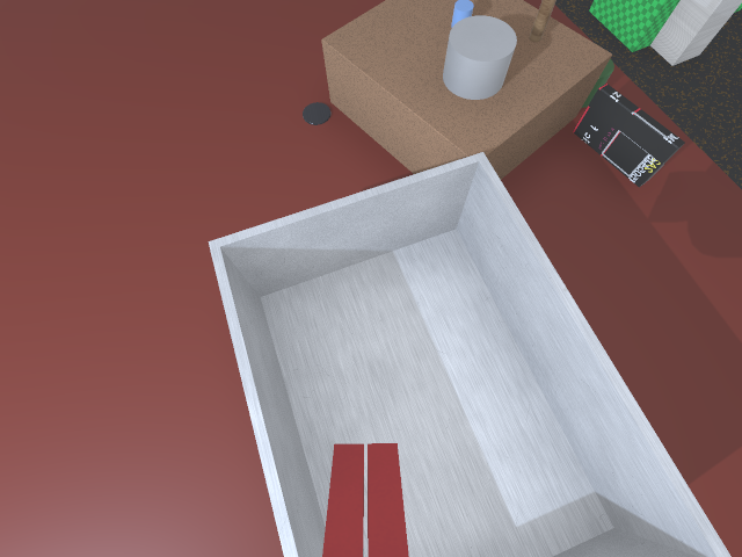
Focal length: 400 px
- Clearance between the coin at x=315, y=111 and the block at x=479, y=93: 6 millimetres
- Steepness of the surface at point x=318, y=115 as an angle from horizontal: 1 deg
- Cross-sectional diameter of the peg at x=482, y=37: 43 millimetres
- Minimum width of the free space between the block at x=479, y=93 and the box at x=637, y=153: 8 millimetres
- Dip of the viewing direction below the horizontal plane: 67 deg
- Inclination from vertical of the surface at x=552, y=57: 90 deg
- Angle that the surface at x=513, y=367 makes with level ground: 0 deg
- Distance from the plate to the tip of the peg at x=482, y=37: 30 millimetres
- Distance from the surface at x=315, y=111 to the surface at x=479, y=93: 150 millimetres
